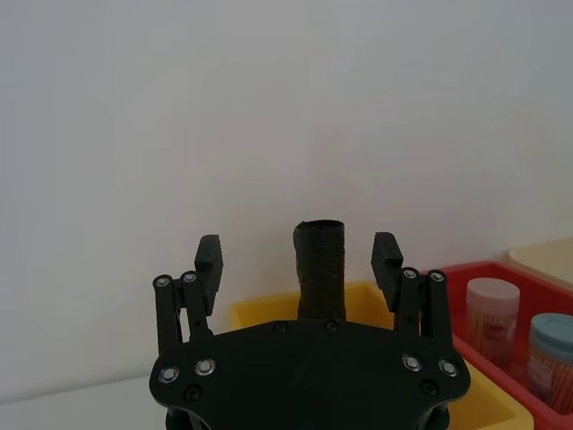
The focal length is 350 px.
Q1. How do the point at <109, 239> and the point at <508, 203> compare, which is closer to the camera?
A1. the point at <109, 239>

Q2. Compare the depth of the point at <527, 406> and the point at <113, 66>. Which is farther?
A2. the point at <113, 66>

Q3. Estimate the true distance between the point at <109, 239> and the point at <113, 66>.
A3. approx. 0.168 metres

Q4. the depth at the point at <47, 129>?
A4. approx. 0.316 metres

